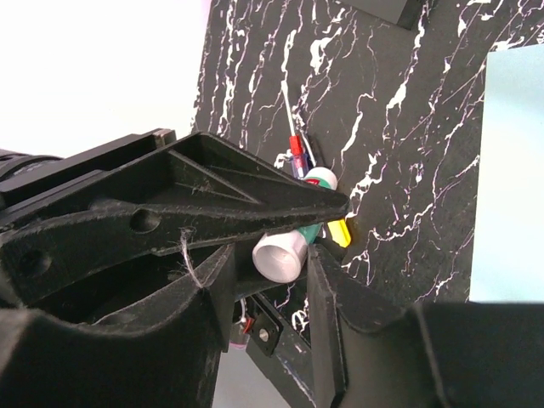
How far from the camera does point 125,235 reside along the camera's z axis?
12.4 centimetres

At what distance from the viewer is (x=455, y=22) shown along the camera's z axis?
31.7 centimetres

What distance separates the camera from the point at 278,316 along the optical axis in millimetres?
560

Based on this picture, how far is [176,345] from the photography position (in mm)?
70

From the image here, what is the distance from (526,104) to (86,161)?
31.2 cm

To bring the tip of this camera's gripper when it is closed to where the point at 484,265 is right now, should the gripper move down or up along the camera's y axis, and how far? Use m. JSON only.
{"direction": "down", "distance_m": 0.036}

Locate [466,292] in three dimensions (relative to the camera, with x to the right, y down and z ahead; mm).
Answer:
(183, 84, 336)

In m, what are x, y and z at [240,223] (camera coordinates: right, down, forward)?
(-0.012, 0.007, 0.138)

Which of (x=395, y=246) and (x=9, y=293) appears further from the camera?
(x=395, y=246)

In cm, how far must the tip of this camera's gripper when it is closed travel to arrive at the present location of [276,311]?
43.7

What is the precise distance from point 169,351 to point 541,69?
33.1 centimetres

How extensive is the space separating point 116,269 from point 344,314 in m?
0.107

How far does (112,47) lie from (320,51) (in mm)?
350

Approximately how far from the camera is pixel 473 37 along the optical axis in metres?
0.307

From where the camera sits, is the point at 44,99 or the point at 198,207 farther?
the point at 44,99

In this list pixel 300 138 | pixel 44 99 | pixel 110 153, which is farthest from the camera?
pixel 44 99

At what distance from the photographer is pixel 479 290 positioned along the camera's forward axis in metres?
0.324

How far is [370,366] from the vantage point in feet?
0.165

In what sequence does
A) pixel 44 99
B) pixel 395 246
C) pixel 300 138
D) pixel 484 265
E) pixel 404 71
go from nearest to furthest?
pixel 484 265 < pixel 404 71 < pixel 395 246 < pixel 300 138 < pixel 44 99

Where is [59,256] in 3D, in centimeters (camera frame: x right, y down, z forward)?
(-6.4, 1.6, 11.4)

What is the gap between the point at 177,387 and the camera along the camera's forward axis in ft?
0.231

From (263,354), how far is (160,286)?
49.3 cm

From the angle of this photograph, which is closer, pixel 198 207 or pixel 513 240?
pixel 198 207

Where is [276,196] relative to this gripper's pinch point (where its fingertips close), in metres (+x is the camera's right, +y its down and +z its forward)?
(0.003, -0.022, 0.003)

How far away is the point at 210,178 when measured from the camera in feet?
0.509

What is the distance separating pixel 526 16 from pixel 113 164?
31.7 cm

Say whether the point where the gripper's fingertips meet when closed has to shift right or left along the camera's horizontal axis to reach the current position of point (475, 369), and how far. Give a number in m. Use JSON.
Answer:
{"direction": "right", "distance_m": 0.017}
